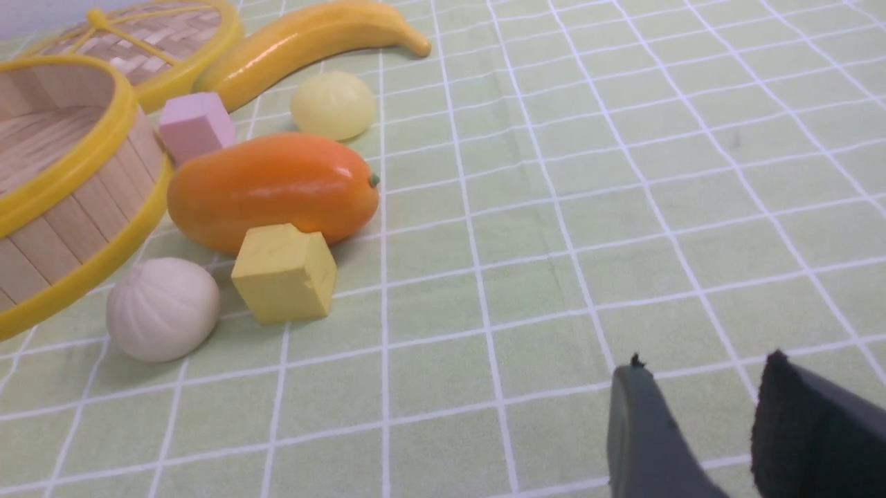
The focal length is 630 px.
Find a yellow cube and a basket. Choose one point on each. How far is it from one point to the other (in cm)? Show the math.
Yellow cube: at (284, 274), depth ≈ 30.0 cm
Basket: at (84, 160), depth ≈ 34.8 cm
Offset across the image ≈ 13.8 cm
Depth offset = 34.8 − 30.0 = 4.8 cm
Distance = √(offset across the image² + depth offset²) = √(13.8² + 4.8²) = 14.6 cm
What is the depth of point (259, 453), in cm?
26.9
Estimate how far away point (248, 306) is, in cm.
31.4
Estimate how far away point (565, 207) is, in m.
0.346
